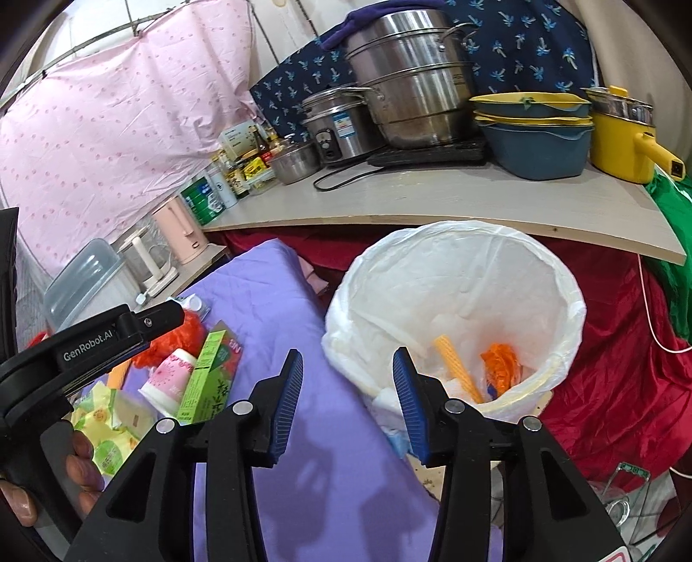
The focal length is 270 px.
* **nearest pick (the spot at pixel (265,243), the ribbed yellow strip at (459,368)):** The ribbed yellow strip at (459,368).
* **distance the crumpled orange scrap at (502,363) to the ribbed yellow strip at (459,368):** 73 mm.
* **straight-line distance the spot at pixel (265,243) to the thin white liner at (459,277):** 442 mm.
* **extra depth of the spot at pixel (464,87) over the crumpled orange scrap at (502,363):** 52 mm.
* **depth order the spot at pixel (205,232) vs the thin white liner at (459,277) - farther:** The spot at pixel (205,232).
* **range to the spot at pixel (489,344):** 375 mm.
